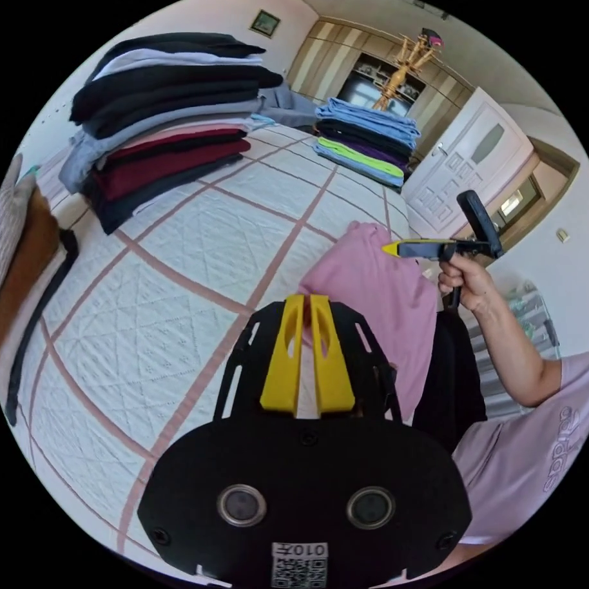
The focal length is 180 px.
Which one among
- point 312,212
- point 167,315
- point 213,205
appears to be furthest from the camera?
point 312,212

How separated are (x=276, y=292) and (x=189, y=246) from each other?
0.490 feet

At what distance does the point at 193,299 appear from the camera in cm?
20.3

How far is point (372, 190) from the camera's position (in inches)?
22.42

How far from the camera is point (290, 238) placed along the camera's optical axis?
0.992ft

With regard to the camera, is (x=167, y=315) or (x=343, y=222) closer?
(x=167, y=315)

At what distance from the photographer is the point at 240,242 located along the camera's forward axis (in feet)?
0.88

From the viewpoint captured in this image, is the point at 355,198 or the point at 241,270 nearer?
the point at 241,270

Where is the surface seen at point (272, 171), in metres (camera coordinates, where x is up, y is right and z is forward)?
(0.329, -0.060, 0.419)

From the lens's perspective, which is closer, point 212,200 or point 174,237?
point 174,237

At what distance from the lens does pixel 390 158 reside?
549mm

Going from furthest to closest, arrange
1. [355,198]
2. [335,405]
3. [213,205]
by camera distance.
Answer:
[355,198]
[213,205]
[335,405]

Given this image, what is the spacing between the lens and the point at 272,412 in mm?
60

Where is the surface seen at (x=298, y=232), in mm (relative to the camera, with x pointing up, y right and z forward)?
(111, 7, 314)

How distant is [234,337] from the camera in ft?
0.64

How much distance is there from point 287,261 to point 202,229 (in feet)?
0.49

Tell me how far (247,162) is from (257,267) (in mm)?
382

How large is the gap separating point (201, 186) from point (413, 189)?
8.051ft

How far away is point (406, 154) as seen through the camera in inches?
20.30

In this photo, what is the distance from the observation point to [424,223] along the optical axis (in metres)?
1.95

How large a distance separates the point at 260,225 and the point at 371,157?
642mm

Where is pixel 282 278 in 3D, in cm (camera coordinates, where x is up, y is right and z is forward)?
(2.3, -1.7, 25.5)

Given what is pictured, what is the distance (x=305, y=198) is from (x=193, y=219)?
0.25 meters
